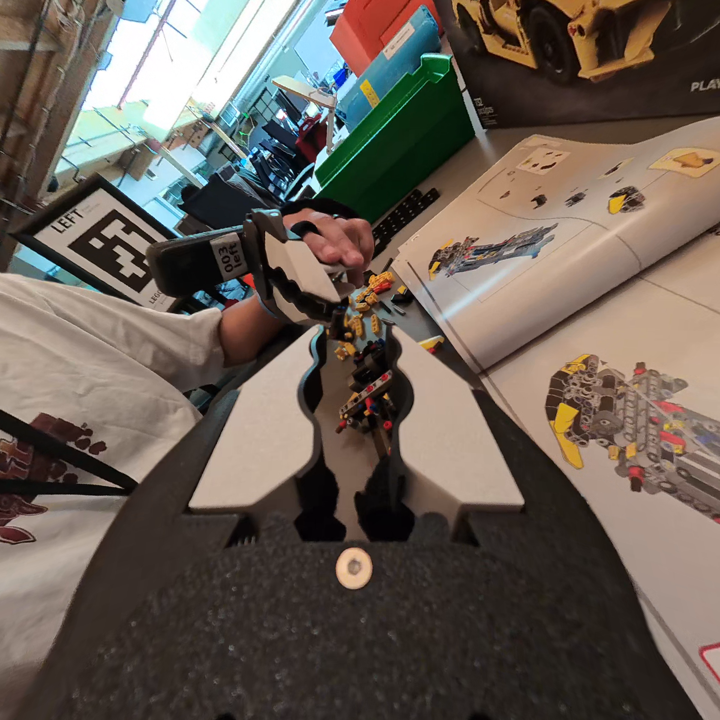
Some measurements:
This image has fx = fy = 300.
[request] How far does the spot at pixel (113, 423) lie from the point of view of this shot (millimetres)? Tell me briefly.
[reply] Depth: 346 mm.
[request] Give the 3D distance separating the spot at pixel (113, 423) and the spot at pixel (308, 506). I need it in millimetres. Tell me briefly.
[reply] About 384 mm.
[request] how about the spot at pixel (151, 53), is it farther than 2700 mm from the camera
[reply] Yes
[request] I'm trying to figure out if the spot at pixel (226, 176) or the spot at pixel (115, 211) is closer to the camera. Which? Answer in a sentence.
[reply] The spot at pixel (115, 211) is the nearer one.
